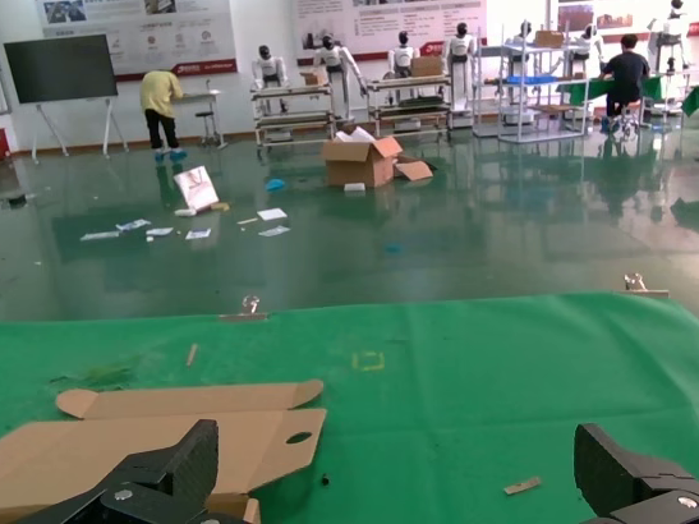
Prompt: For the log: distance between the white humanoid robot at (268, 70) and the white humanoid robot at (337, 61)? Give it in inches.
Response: 36.2

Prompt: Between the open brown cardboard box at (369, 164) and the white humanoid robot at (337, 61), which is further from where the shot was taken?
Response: white humanoid robot

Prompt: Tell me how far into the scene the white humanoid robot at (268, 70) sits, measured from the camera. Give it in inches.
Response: 259.9

